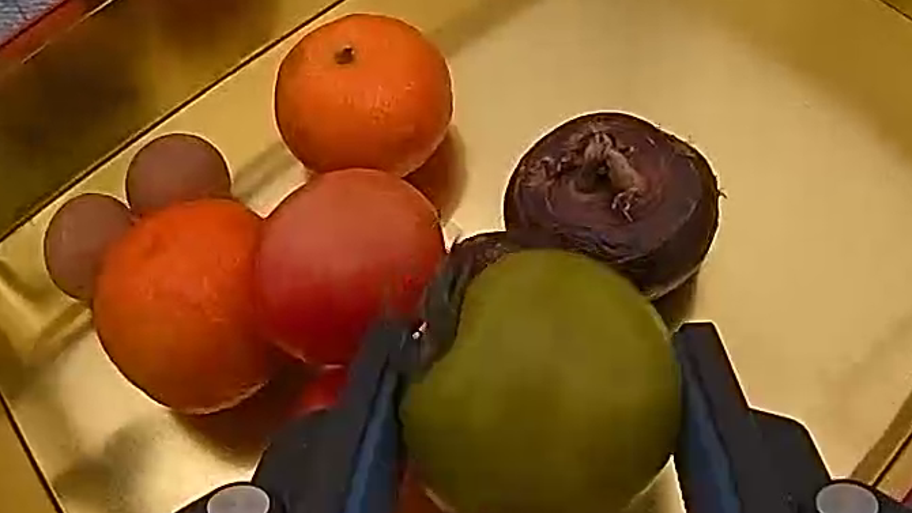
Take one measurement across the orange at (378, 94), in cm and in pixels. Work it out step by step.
Physical size ≈ 3.7 cm
Opposite edges: (275, 89), (450, 98)
Size in pixels = √((450 − 275)² + (98 − 89)²) = 175 px
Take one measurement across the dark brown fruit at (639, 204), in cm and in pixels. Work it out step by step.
Physical size ≈ 4.0 cm
Opposite edges: (527, 152), (712, 238)
Size in pixels = √((712 − 527)² + (238 − 152)²) = 204 px
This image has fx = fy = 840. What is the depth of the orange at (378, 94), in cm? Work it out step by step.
Distance = focal length × physical size ÷ size in pixels = 840 × 3.7 ÷ 175 = 17.8 cm
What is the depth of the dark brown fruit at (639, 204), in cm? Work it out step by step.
Distance = focal length × physical size ÷ size in pixels = 840 × 4.0 ÷ 204 = 16.5 cm
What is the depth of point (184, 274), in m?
0.14
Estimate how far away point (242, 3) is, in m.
0.20
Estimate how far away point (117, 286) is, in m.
0.14
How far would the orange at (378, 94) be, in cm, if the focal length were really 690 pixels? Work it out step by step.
Distance = focal length × physical size ÷ size in pixels = 690 × 3.7 ÷ 175 = 14.6 cm
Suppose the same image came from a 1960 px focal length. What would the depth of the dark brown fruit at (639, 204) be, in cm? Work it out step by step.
Distance = focal length × physical size ÷ size in pixels = 1960 × 4.0 ÷ 204 = 38.4 cm
